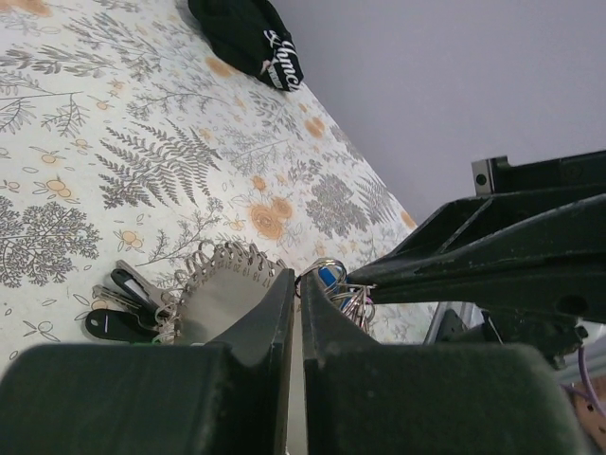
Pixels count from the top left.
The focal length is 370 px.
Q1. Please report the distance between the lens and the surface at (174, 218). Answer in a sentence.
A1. From the look of it, the surface at (174, 218) is 0.313 metres from the camera.

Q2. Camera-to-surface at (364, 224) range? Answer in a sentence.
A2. Along the camera's viewing axis, the surface at (364, 224) is 0.549 metres out.

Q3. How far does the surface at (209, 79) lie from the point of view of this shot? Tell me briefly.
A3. The depth of the surface at (209, 79) is 0.483 metres.

